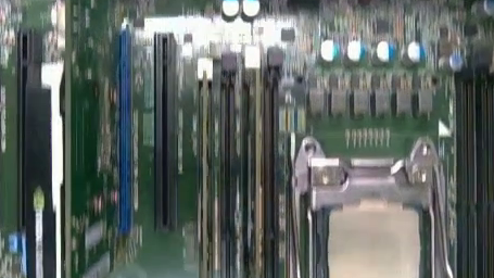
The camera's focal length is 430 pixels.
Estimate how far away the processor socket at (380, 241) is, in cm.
20.6
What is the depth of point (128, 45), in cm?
19.5
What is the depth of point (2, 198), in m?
0.20
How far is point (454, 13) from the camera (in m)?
0.21
